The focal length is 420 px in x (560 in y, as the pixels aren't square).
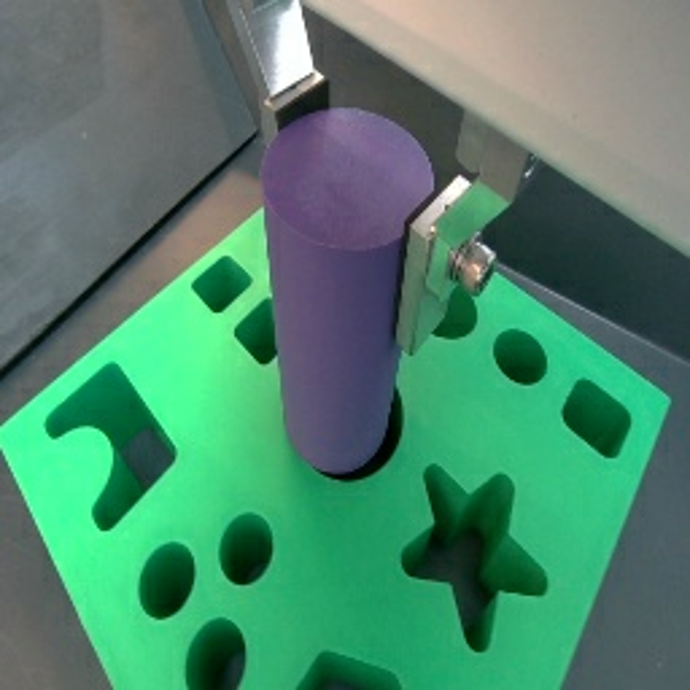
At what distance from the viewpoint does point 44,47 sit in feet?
0.993

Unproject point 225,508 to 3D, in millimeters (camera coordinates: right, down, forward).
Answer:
(-47, 52, 178)

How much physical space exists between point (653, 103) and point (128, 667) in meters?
0.189

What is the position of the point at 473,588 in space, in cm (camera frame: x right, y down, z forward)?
(6.7, 9.1, 20.7)

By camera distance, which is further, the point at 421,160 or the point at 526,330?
the point at 526,330

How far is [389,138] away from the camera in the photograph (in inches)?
4.99

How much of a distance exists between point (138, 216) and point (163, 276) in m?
0.046

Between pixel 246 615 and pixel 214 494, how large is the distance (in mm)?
41

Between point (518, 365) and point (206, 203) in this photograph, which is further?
point (206, 203)

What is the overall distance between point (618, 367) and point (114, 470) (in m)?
0.246

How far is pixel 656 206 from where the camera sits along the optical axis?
63mm

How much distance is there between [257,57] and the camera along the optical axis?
128 millimetres

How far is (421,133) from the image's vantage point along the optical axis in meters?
0.312

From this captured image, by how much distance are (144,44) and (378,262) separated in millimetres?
335

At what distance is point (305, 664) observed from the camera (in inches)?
5.92

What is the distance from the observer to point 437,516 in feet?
0.675

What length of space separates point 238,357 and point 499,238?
0.671 feet

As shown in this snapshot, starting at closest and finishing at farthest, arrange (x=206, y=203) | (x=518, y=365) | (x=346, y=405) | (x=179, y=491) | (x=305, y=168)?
1. (x=305, y=168)
2. (x=346, y=405)
3. (x=179, y=491)
4. (x=518, y=365)
5. (x=206, y=203)

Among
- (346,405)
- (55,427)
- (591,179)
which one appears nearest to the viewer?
(591,179)

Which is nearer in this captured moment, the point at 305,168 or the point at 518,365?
the point at 305,168

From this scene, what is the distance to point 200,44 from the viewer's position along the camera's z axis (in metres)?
0.372

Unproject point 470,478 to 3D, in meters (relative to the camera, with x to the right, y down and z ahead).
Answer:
(0.058, 0.044, 0.183)

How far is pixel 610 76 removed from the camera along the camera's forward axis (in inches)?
2.39
